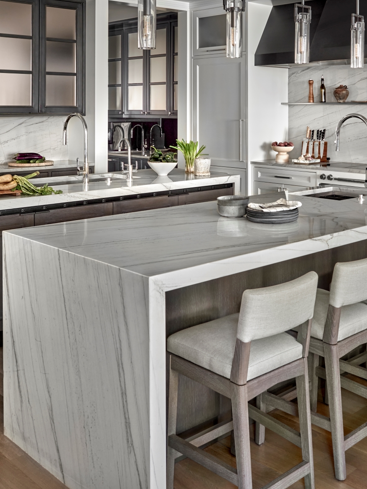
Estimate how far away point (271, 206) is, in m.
3.184
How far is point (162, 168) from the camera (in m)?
5.316
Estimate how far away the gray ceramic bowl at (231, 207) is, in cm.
328.5
